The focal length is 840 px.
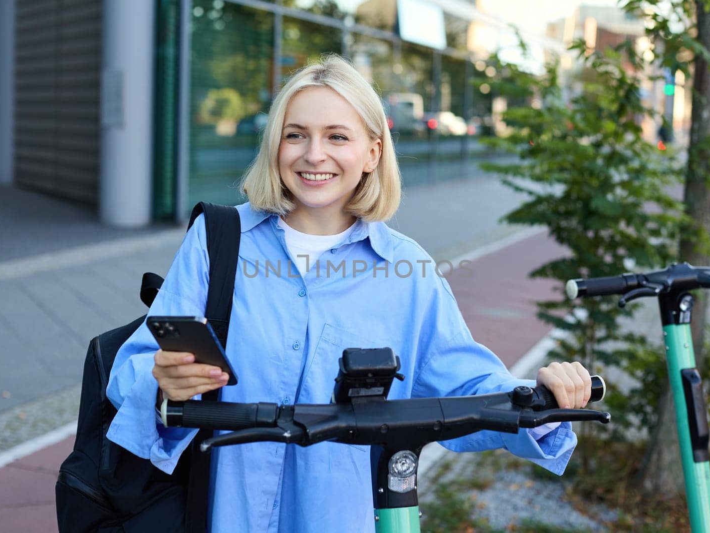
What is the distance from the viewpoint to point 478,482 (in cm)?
422

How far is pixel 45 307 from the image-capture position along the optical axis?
21.4 ft

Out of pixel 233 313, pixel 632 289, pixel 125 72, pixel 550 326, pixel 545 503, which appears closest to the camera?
pixel 233 313

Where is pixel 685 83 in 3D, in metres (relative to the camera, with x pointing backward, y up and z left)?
(-3.96, 0.87, -1.57)

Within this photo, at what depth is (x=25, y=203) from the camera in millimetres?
11202

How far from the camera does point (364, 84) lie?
1894mm

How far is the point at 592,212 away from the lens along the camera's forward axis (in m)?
4.00

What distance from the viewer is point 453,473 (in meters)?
4.38

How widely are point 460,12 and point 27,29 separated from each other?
32.7 feet

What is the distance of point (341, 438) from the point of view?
53.3 inches

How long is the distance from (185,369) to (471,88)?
1919 cm

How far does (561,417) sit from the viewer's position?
1.41 m

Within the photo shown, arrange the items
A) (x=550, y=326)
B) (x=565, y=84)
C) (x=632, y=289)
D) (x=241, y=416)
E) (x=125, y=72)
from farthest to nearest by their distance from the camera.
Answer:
(x=125, y=72) → (x=550, y=326) → (x=565, y=84) → (x=632, y=289) → (x=241, y=416)

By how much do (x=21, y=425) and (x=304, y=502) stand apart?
10.2 feet

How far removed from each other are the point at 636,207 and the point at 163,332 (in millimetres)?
3158

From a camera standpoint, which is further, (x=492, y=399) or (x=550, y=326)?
(x=550, y=326)

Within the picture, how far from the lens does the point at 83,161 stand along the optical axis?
37.0 feet

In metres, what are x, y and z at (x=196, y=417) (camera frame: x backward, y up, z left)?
(-1.36, -0.24, 0.26)

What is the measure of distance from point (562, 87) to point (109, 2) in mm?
6854

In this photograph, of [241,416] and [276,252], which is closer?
[241,416]

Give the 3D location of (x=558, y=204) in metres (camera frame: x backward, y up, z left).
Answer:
(-4.08, 0.30, -0.99)

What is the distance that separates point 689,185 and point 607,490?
5.06 feet

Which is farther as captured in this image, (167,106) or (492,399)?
(167,106)
